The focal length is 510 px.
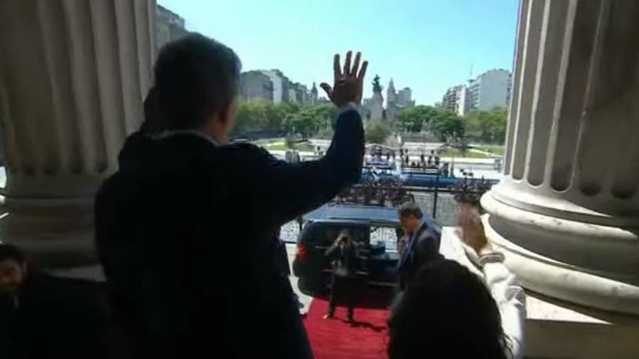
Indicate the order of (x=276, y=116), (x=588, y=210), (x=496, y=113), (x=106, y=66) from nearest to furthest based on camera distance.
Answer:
(x=588, y=210), (x=106, y=66), (x=276, y=116), (x=496, y=113)

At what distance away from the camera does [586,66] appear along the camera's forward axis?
1703 millimetres

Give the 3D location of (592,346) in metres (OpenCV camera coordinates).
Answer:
(0.92, 0.57, 1.73)

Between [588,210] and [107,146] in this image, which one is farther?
[107,146]

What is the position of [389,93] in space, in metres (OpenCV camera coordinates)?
(1.94, -2.38, 14.09)

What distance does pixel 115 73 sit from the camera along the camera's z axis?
7.36 ft

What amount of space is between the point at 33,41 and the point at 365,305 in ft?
18.0

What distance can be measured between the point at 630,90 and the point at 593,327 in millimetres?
796

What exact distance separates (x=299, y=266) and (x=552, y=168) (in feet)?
20.3

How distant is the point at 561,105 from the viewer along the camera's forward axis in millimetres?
1773

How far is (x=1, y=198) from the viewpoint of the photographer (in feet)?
7.59

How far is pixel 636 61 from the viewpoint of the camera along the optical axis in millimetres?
1636

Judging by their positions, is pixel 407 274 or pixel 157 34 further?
pixel 407 274

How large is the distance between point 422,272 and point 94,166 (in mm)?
1701

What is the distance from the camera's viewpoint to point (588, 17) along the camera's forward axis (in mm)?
1679

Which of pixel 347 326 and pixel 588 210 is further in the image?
pixel 347 326

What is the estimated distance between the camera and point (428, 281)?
113 cm

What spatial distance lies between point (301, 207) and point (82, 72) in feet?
5.03

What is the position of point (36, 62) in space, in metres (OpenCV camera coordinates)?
(-1.18, -0.48, 2.12)

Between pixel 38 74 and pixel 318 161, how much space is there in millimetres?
1586

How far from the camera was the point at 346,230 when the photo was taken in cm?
787

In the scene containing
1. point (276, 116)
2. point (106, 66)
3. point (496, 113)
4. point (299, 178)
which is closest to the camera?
point (299, 178)

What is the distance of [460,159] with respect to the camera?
2205cm
